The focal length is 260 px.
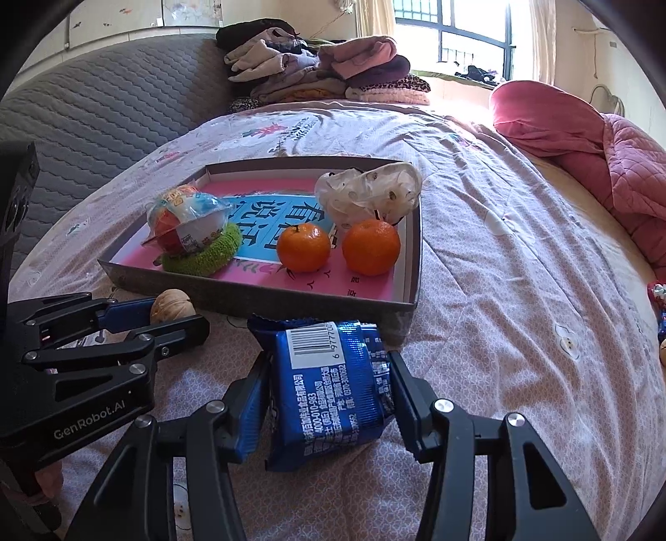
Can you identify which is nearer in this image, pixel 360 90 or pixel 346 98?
pixel 360 90

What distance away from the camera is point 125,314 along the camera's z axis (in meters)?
0.120

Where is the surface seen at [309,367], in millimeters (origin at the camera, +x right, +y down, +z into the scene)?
(-8, 29, 94)

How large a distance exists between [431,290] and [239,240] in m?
0.155

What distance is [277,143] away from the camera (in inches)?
16.89

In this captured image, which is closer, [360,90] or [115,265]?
[115,265]

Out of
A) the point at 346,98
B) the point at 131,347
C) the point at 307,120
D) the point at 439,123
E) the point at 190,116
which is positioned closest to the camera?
the point at 131,347

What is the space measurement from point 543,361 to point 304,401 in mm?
150

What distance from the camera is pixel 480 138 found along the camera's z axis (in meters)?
0.430

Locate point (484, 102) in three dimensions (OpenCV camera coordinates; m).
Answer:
(1.573, -1.924, 1.713)

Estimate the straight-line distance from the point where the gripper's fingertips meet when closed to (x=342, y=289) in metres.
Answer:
0.057

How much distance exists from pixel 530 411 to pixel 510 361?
0.116 ft

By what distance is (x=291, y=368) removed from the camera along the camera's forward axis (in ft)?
0.304

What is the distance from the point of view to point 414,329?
151 mm

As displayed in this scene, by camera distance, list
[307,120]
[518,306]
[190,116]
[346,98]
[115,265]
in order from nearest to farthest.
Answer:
[518,306] → [115,265] → [307,120] → [190,116] → [346,98]

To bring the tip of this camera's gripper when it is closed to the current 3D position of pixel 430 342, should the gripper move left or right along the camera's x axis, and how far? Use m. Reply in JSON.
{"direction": "right", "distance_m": 0.059}

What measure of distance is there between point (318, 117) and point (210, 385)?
0.668 metres

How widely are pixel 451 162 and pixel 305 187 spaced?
9.75 inches

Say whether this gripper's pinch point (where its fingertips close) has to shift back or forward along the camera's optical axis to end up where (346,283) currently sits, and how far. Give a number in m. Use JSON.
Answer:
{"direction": "forward", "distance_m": 0.046}

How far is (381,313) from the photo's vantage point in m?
0.129

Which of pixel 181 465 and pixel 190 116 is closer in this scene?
pixel 181 465

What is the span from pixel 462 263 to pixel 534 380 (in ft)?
0.359

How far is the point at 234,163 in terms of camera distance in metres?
0.318

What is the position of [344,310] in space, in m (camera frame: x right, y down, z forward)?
(0.007, 0.010, 0.133)

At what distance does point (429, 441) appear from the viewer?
2.52 inches

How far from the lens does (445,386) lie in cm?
12.3

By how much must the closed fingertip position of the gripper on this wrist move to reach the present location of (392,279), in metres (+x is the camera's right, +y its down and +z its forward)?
(0.042, -0.044, 0.045)
